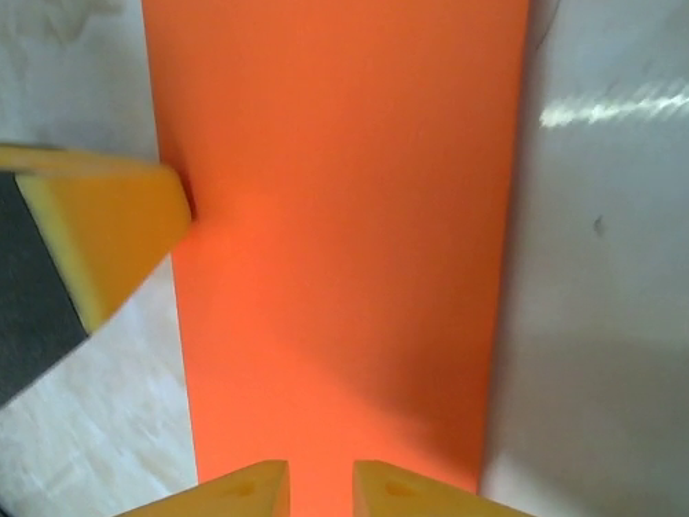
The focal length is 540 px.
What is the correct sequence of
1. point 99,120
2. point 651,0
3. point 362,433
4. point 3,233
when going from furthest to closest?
point 99,120, point 362,433, point 3,233, point 651,0

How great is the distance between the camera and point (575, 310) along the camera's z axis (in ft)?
0.27

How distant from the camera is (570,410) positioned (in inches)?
3.45

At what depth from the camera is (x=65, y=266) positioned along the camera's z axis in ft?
0.34

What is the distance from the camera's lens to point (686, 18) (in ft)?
0.22

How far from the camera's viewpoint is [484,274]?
0.09 metres

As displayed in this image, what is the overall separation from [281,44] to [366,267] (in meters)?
0.05

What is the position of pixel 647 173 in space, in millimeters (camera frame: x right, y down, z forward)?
(40, -11, 73)

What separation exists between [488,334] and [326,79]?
2.14 inches

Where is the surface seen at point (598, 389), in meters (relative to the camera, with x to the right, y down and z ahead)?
(0.039, 0.020, 0.084)

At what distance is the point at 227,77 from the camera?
11.7 centimetres

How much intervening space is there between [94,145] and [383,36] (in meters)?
0.10

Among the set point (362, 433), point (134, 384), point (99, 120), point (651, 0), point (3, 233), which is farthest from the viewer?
point (134, 384)

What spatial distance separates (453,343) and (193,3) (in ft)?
0.30

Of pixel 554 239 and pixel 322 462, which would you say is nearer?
pixel 554 239

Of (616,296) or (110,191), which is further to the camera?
(110,191)

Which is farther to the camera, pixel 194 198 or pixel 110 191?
pixel 194 198

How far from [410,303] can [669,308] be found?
4.2cm

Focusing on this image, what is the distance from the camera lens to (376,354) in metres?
0.11

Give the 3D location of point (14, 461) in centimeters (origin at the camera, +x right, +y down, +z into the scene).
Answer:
(-20.3, 12.4, 31.5)

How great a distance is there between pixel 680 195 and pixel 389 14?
0.05 metres

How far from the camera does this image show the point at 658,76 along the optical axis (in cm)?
7.0

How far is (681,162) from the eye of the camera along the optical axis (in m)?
0.07
